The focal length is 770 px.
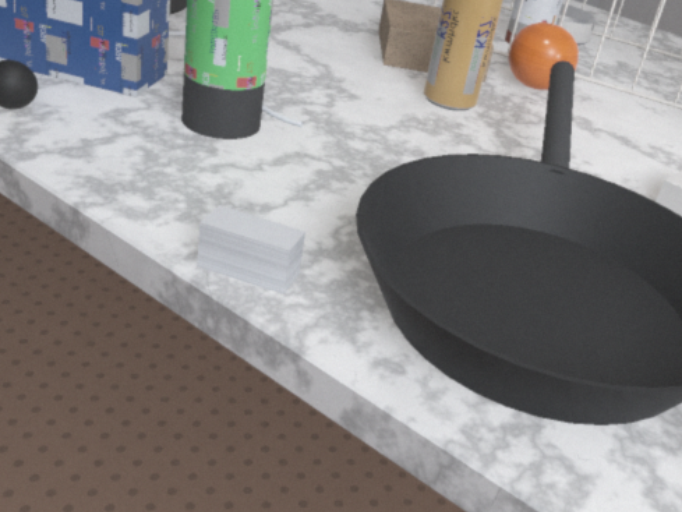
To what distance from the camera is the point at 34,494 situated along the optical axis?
1.404 meters

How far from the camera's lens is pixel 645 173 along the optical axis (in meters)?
0.662

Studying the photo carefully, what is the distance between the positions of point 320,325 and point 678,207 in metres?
0.347

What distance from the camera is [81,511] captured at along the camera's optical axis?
138.6 centimetres

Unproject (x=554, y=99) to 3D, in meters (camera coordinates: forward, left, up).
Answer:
(0.604, -0.173, 0.127)

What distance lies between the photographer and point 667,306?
1.550ft

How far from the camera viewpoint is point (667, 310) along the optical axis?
46.8 cm

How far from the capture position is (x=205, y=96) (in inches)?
22.43

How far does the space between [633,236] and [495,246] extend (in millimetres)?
97

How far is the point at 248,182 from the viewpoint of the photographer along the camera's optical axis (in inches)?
21.11

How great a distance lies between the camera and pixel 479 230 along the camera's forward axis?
0.519 metres

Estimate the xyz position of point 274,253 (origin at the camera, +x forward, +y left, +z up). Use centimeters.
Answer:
(42.1, 3.6, 0.2)

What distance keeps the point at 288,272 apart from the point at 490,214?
172mm

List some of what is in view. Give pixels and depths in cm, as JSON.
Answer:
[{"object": "block", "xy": [250, 249], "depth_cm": 42.5}, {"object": "can", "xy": [465, 31], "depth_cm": 67.1}]

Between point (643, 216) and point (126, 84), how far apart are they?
407 millimetres
